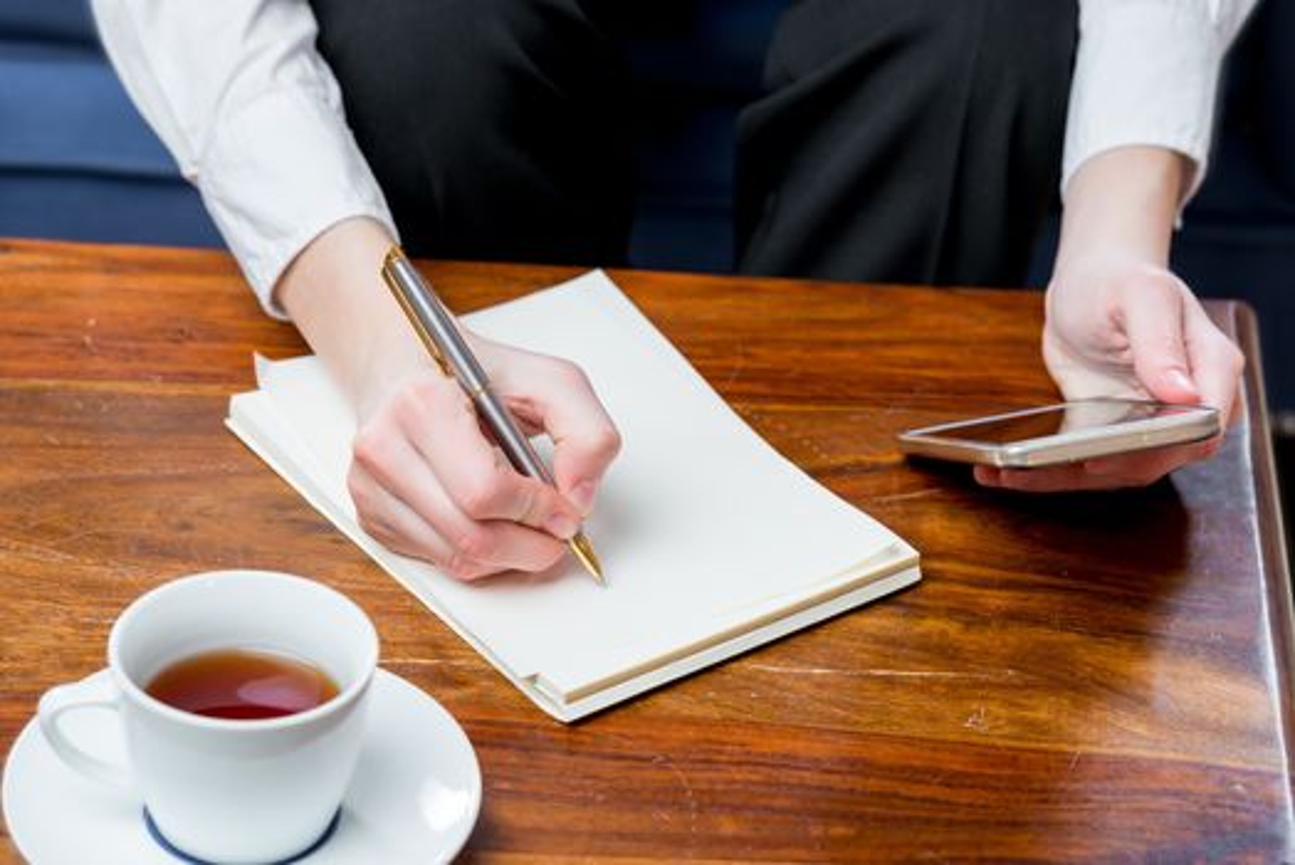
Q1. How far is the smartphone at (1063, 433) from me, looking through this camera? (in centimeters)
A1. 99.9 centimeters

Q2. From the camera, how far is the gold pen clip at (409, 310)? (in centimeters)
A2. 98.9 centimeters

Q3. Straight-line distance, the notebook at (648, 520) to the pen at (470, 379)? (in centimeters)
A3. 8.6 centimeters

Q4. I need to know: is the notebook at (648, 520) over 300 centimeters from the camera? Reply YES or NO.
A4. NO

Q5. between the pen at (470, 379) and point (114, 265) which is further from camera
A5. Point (114, 265)

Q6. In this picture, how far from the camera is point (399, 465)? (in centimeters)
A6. 97.1 centimeters

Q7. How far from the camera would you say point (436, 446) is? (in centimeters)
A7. 96.8 centimeters

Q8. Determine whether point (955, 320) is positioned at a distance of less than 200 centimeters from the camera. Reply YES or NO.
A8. YES

